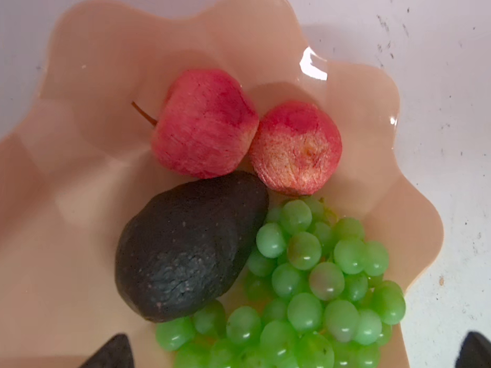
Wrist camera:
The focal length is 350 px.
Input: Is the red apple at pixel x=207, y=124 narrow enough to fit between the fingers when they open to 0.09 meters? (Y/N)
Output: Y
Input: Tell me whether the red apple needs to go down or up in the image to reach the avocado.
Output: down
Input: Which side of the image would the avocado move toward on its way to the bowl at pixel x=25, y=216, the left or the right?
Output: left
